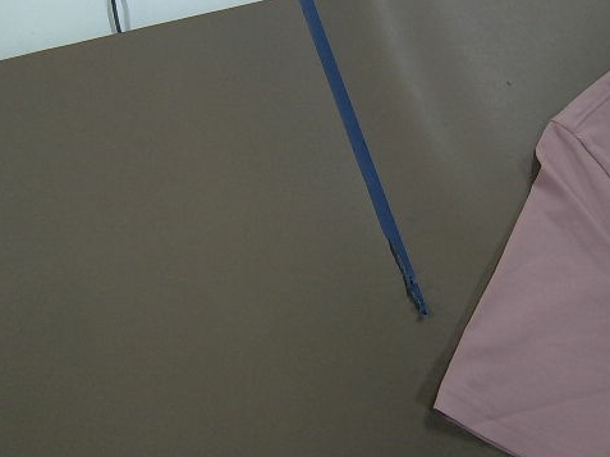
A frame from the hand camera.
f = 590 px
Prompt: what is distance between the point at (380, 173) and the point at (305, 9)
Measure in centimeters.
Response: 13.9 cm

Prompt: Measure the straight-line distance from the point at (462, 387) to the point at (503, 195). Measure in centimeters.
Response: 13.1 cm

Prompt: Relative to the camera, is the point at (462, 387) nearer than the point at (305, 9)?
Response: Yes

